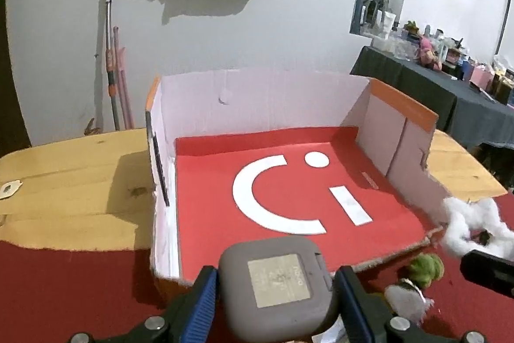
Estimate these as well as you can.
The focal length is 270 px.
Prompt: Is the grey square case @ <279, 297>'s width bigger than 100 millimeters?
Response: No.

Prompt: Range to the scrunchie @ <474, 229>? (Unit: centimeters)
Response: The distance from the camera to the scrunchie @ <474, 229> is 14.1 centimeters.

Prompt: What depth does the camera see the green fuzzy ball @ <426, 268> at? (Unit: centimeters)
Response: Measured from the camera, the green fuzzy ball @ <426, 268> is 20.9 centimeters away.

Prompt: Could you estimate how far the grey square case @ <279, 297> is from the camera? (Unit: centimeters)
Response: The camera sees the grey square case @ <279, 297> at a depth of 10.3 centimeters.

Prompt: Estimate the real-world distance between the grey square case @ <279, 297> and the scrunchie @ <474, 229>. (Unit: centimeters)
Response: Straight-line distance, the grey square case @ <279, 297> to the scrunchie @ <474, 229>: 13.5 centimeters.

